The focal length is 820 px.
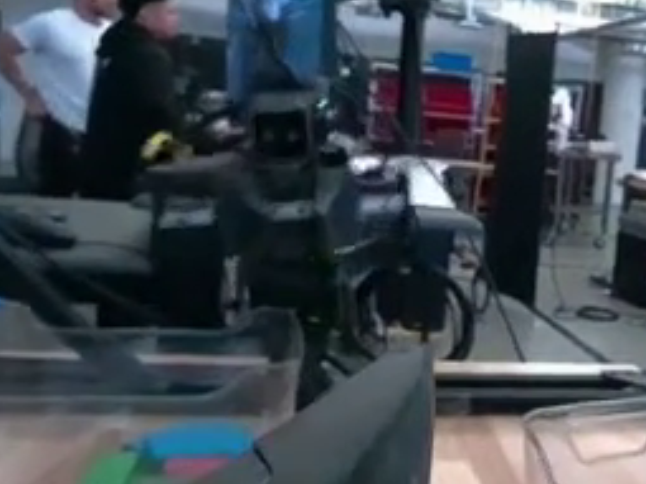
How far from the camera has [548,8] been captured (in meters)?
5.64

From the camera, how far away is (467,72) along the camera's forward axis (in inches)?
221.30

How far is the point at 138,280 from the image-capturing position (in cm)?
115.6

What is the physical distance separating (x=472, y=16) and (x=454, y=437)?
5323 millimetres

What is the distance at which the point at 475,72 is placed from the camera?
219.16 inches

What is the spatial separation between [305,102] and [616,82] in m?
5.58

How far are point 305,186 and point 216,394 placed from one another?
0.606ft

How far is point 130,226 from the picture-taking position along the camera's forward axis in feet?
4.17

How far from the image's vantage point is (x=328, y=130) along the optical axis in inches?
26.16

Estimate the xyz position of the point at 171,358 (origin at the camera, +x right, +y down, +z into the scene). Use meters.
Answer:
(-0.123, 0.099, 0.753)

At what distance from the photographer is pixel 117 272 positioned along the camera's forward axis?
1.15m

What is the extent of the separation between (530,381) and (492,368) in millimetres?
49

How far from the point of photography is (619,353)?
4.17 metres

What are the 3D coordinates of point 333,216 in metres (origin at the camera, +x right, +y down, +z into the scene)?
(0.010, -0.018, 0.607)

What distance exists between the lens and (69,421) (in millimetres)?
663

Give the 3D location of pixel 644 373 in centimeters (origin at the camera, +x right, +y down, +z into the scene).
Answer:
(36.0, 15.1, 87.6)

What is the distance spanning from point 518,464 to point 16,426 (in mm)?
374
